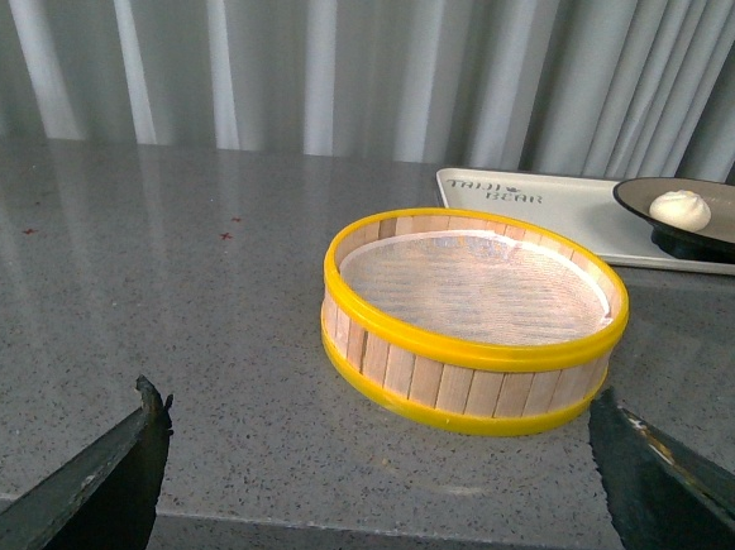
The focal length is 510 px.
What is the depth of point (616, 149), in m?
0.786
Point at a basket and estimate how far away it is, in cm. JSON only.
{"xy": [516, 385], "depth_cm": 29.5}
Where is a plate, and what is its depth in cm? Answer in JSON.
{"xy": [711, 243], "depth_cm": 50.0}
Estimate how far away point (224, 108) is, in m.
0.786
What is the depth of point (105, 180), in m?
0.683
